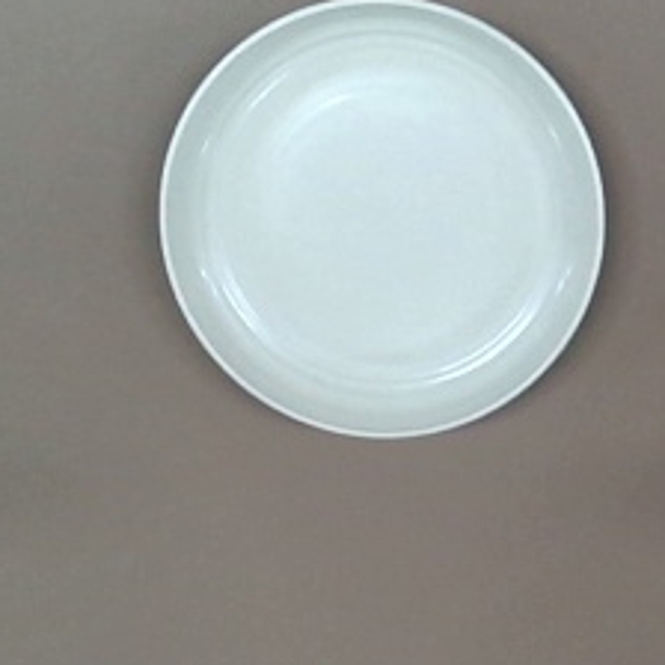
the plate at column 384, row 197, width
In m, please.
0.198 m.
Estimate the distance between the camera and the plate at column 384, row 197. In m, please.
0.532 m.
